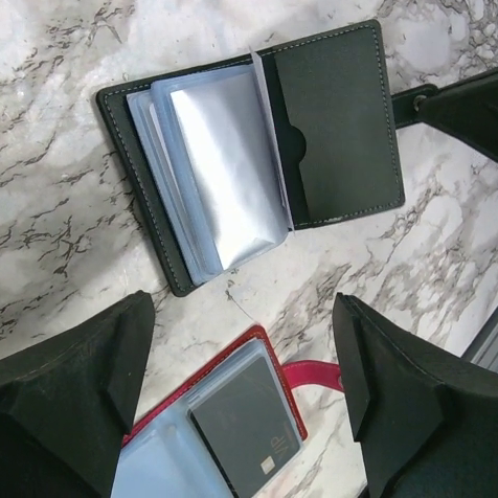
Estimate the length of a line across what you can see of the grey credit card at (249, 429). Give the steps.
True size ≈ 5.5 cm
Edges: (210, 452), (287, 409)
Size in the image = sqrt((287 - 210)^2 + (452 - 409)^2) = 88 px
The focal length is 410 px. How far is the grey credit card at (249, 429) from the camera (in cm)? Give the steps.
Depth = focal length * true size / size in the image = 410 * 5.5 / 88 = 25.6 cm
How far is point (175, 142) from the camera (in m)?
0.192
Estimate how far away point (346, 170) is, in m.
0.233
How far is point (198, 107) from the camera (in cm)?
19.7
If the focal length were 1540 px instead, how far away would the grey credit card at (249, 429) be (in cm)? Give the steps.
Depth = focal length * true size / size in the image = 1540 * 5.5 / 88 = 96.2 cm
